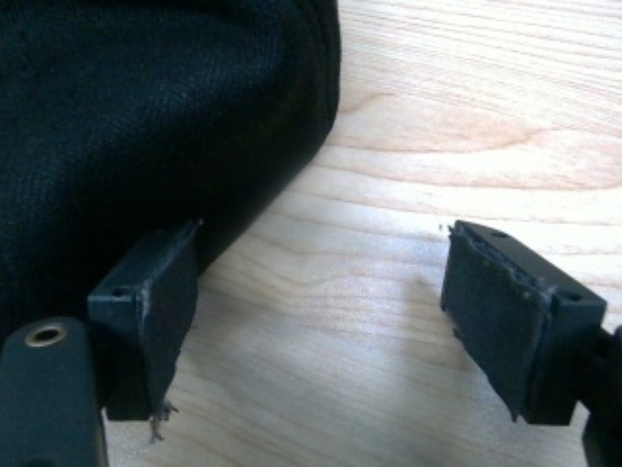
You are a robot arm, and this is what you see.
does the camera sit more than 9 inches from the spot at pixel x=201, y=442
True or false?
false
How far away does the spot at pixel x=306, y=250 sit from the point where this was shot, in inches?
5.2 inches
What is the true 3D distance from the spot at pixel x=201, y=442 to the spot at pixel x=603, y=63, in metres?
0.198 metres
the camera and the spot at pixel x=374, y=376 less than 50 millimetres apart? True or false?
false
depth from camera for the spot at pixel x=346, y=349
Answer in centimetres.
12.0 centimetres
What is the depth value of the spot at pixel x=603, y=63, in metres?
0.174 metres
